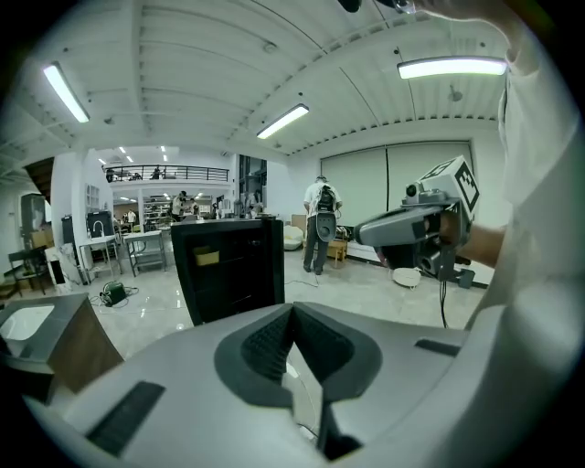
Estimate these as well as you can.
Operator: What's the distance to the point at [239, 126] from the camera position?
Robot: 227.2 cm
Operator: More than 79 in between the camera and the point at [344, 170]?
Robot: yes
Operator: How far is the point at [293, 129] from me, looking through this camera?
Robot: 260.3 cm
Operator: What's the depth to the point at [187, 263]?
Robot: 38.7 cm
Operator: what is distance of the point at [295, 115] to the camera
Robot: 174.1 cm
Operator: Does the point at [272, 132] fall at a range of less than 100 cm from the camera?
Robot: no
